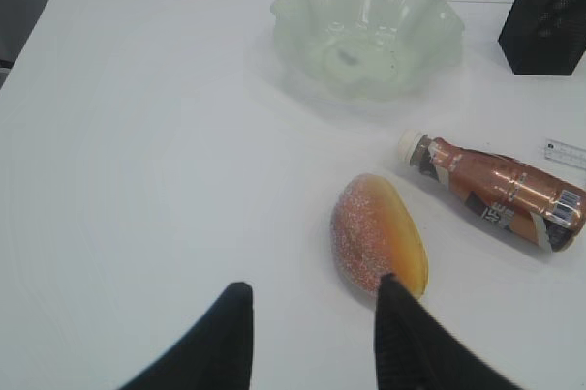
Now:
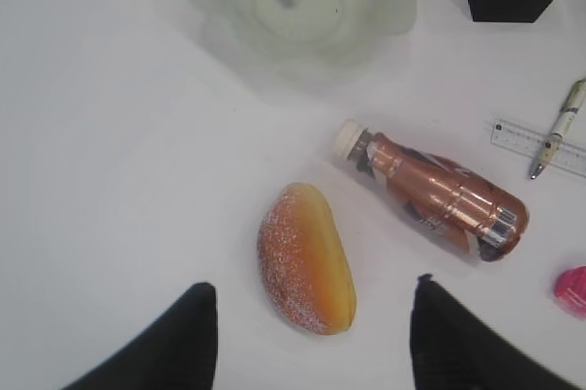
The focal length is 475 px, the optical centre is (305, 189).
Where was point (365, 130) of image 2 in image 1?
[425, 136]
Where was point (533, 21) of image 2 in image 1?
[569, 74]
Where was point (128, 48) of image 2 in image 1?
[222, 92]
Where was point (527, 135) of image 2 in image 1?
[580, 153]
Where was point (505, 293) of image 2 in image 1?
[581, 288]
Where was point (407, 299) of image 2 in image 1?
[479, 288]
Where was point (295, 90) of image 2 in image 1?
[360, 120]
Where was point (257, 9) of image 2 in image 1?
[326, 66]
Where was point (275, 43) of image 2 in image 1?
[342, 88]
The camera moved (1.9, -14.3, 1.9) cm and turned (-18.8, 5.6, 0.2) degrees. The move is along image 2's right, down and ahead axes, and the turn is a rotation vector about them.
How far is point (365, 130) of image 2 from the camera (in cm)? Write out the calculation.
Match in image 1: (425, 136)
Lens distortion: small
With the camera's turn undone = (425, 136) rotated by (18.8, -5.6, -0.2) degrees = (385, -32)
Disparity in y = -32 - 130 = -162 px
Pixels from centre = -32 - 189 = -221 px
Depth = (focal length · move down - pixels from centre · move ahead) / disparity = (475 · (-14.3) - (-221) · 1.9) / (-162) = (-6792.5 - (-419.9)) / (-162) = -6372.6 / (-162) = 39.3 cm
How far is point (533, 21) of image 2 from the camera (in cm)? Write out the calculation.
Match in image 1: (569, 74)
Lens distortion: small
With the camera's turn undone = (569, 74) rotated by (18.8, -5.6, -0.2) degrees = (543, -102)
Disparity in y = -102 - 21 = -123 px
Pixels from centre = -102 - 189 = -291 px
Depth = (focal length · move down - pixels from centre · move ahead) / disparity = (475 · (-14.3) - (-291) · 1.9) / (-123) = (-6792.5 - (-552.9)) / (-123) = -6239.6 / (-123) = 50.7 cm
